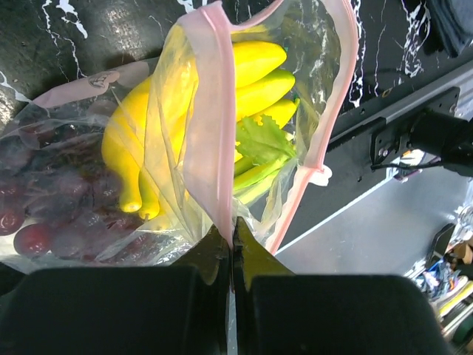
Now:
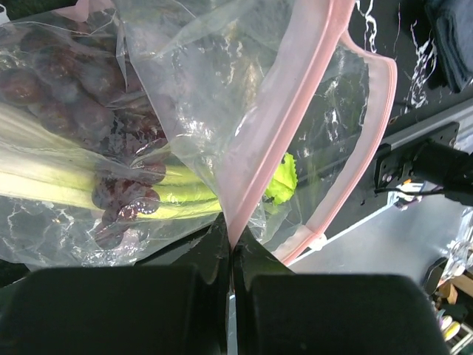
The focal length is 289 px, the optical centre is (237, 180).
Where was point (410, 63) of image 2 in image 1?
[401, 31]
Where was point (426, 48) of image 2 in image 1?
[417, 13]
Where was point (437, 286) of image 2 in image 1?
[447, 251]
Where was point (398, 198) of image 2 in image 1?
[398, 170]
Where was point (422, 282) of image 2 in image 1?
[429, 248]
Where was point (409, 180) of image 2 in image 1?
[408, 152]
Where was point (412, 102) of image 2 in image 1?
[406, 71]
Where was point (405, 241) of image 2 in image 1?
[408, 211]
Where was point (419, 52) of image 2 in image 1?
[410, 17]
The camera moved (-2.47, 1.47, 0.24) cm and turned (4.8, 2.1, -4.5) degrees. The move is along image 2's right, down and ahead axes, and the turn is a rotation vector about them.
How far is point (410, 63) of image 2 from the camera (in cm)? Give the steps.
Match in image 1: (401, 31)
Lens distortion: small
Without the rotation = (401, 31) rotated by (-4.8, -2.1, 4.5) degrees = (391, 75)
Shift in x = 391 - 410 = -19 px
Pixels from centre = 391 - 237 = 154 px
Depth = (focal length * move right - pixels from centre * move ahead) / shift = (289 * (-2.47) - 154 * 0.24) / (-19) = (-713.83 - 36.96) / (-19) = -750.79 / (-19) = 39.5 cm
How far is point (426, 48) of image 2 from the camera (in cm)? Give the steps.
Match in image 1: (417, 13)
Lens distortion: small
Without the rotation = (417, 13) rotated by (-4.8, -2.1, 4.5) degrees = (407, 60)
Shift in x = 407 - 426 = -19 px
Pixels from centre = 407 - 237 = 170 px
Depth = (focal length * move right - pixels from centre * move ahead) / shift = (289 * (-2.47) - 170 * 0.24) / (-19) = (-713.83 - 40.8) / (-19) = -754.63 / (-19) = 39.7 cm
